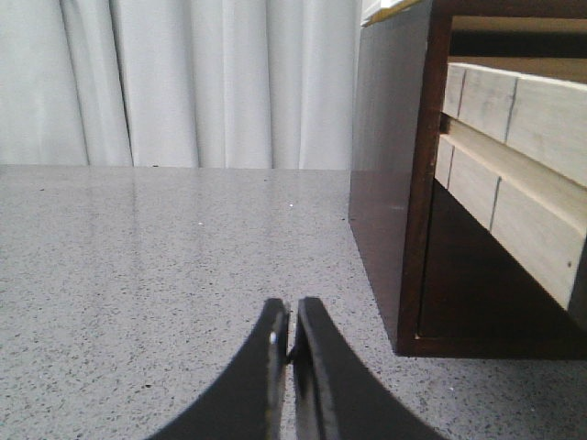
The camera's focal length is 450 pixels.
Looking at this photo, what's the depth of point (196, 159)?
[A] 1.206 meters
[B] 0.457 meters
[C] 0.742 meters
C
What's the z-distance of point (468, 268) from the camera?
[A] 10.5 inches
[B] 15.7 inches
A
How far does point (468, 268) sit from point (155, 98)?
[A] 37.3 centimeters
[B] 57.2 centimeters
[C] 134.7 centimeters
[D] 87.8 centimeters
B
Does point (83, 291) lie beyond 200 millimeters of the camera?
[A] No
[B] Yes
B
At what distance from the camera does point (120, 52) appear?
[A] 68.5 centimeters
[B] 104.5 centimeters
A
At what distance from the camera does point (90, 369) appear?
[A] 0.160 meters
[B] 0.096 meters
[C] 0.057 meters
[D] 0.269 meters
D
